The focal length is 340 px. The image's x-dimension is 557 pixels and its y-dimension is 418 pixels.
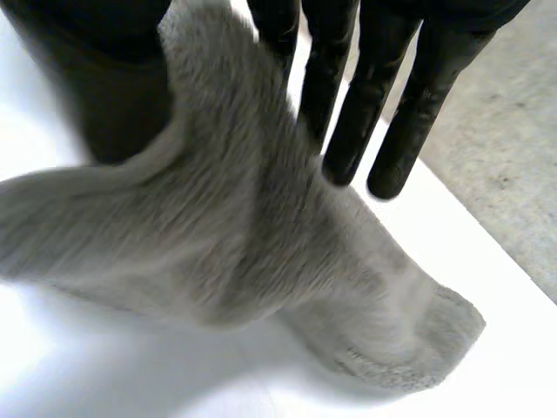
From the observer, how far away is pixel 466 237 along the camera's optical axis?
53.5 centimetres

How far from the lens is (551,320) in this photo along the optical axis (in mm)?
493

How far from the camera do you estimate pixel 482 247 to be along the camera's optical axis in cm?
53.6

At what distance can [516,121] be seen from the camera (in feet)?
1.767

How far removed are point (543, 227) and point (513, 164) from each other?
0.110m

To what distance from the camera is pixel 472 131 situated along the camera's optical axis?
58.2 cm

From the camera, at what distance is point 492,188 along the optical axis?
0.574 metres

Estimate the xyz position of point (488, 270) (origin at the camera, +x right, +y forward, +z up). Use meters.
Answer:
(0.316, 0.504, -0.095)

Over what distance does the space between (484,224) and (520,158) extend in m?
0.121

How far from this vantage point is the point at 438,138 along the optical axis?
61.8cm

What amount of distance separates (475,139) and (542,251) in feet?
0.679

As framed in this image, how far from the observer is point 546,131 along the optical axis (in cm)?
51.6

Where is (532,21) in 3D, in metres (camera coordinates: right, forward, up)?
(0.384, 0.509, 0.277)

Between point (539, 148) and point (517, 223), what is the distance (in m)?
0.122

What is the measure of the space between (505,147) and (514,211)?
0.345 ft

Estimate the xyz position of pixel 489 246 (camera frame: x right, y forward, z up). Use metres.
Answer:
(0.345, 0.548, -0.064)

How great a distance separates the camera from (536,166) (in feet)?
1.738

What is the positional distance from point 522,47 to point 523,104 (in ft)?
0.283
